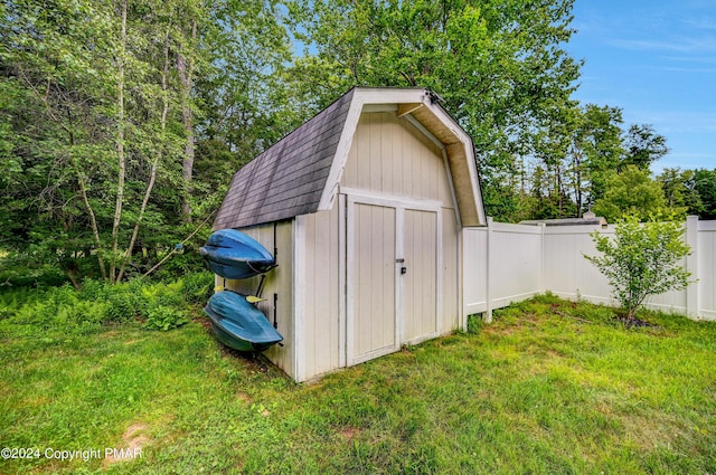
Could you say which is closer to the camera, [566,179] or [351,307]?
[351,307]

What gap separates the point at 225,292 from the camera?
12.1 feet

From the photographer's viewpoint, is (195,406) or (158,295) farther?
(158,295)

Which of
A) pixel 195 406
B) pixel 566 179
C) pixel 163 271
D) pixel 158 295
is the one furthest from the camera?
pixel 566 179

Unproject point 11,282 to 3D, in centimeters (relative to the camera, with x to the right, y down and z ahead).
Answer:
(-783, 101, 620)

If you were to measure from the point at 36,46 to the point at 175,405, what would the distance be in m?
5.93

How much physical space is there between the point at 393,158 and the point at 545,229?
4.86 metres

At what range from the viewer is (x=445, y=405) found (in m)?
2.52

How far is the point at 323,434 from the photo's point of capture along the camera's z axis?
2160mm

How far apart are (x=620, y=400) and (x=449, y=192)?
3.11 m

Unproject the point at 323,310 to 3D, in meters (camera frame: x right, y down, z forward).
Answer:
(-0.39, 0.82, 3.10)

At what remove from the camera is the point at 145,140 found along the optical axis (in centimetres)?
616

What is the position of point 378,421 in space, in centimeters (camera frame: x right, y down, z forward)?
(17, 155, 230)

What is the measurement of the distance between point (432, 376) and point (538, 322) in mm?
3042

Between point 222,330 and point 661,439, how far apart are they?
13.7 ft

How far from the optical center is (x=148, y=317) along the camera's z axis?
498 cm

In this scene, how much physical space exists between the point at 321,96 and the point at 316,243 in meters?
8.67

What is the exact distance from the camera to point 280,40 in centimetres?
1040

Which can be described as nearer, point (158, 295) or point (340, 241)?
point (340, 241)

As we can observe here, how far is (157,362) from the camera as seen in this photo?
332 centimetres

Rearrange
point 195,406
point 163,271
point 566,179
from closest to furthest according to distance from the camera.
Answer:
point 195,406, point 163,271, point 566,179

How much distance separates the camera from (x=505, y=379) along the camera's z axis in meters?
2.97

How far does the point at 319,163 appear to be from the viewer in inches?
116
